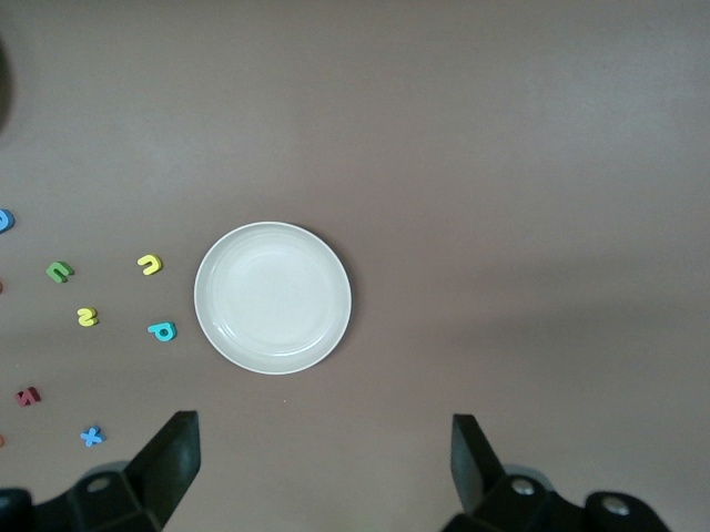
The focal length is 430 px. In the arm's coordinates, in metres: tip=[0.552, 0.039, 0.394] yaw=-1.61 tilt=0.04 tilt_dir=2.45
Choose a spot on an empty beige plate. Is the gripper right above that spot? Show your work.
Empty beige plate: pixel (273, 298)
Going straight down, the gripper lands at: (353, 268)
Error right in the picture ≈ -0.106 m
Error up in the picture ≈ -0.038 m
Picture right, in the arm's axes = (cos(yaw), sin(yaw)) = (cos(-1.61), sin(-1.61)) = (-0.039, -0.999)
Picture up, in the arm's axes = (-sin(yaw), cos(yaw)) = (0.999, -0.039)
Move = error right × picture right + error up × picture up = -0.106 × (-0.039, -0.999) + (-0.038) × (0.999, -0.039) = (-0.034, 0.107) m
Goal = tip + move = (0.552, 0.039) + (-0.034, 0.107) = (0.518, 0.146) m
Length of the move = √((-0.034)² + 0.107²) = 0.112 m
Lined up (within 0.02 m)? 0.112 ≥ 0.02, so no
